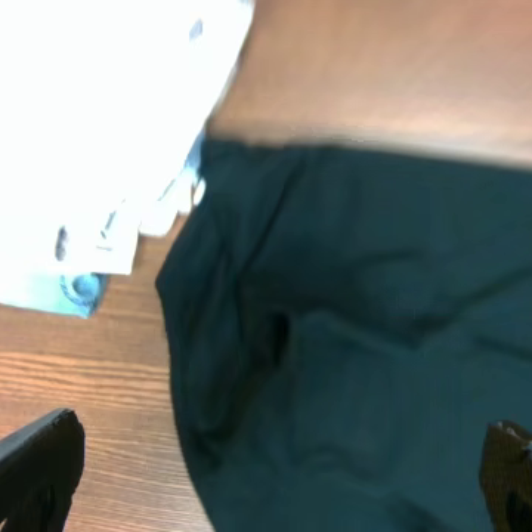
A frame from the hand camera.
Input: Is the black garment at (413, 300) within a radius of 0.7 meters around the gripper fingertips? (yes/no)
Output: Yes
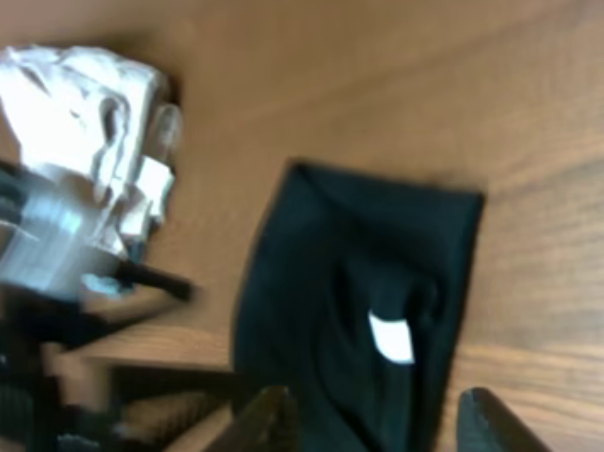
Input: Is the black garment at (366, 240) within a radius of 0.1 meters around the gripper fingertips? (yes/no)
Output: No
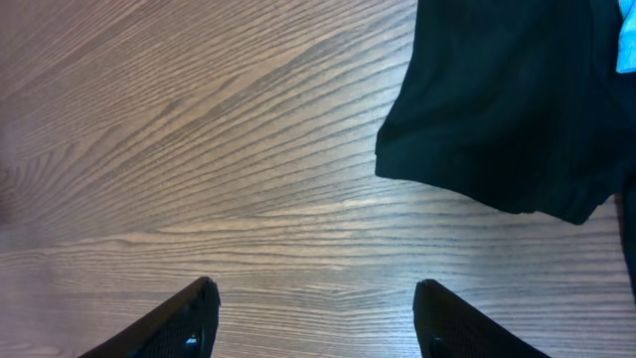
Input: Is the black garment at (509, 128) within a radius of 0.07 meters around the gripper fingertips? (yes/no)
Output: No
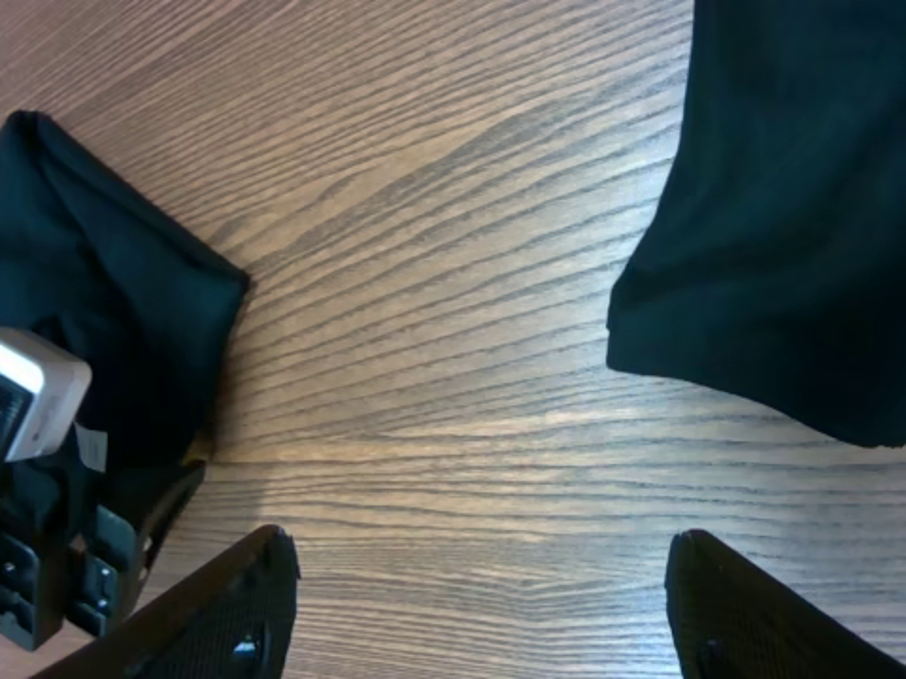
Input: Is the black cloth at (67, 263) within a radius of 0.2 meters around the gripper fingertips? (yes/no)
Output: No
